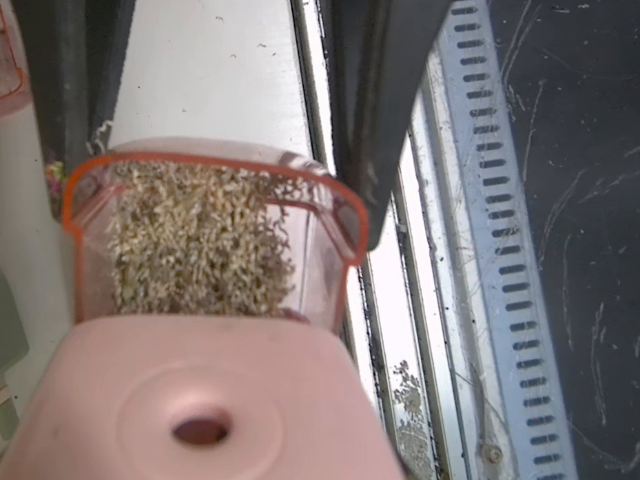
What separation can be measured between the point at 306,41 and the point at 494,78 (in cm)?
12.9

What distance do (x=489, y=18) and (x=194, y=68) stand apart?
20.6cm

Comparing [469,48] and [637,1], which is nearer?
[469,48]

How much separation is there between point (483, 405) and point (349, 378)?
0.963 feet

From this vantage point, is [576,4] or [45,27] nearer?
[45,27]

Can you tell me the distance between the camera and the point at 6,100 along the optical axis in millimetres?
249

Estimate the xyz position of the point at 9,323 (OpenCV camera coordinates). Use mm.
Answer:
(-184, 49, 246)

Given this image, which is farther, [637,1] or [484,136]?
[637,1]

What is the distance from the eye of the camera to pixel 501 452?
1.139 feet

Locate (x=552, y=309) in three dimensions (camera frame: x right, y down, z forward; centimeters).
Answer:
(14.2, 3.8, 35.6)

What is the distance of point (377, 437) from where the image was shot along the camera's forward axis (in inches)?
2.70

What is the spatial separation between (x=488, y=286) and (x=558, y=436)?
96 mm

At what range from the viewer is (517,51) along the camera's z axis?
13.66 inches

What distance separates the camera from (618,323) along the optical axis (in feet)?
1.205

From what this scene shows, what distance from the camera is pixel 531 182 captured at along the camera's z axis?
35.1cm

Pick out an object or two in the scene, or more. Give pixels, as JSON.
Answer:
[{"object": "clear pink tray", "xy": [212, 233]}]

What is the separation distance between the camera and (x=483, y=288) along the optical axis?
1.129 ft

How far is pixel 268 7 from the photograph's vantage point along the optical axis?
30.3 cm
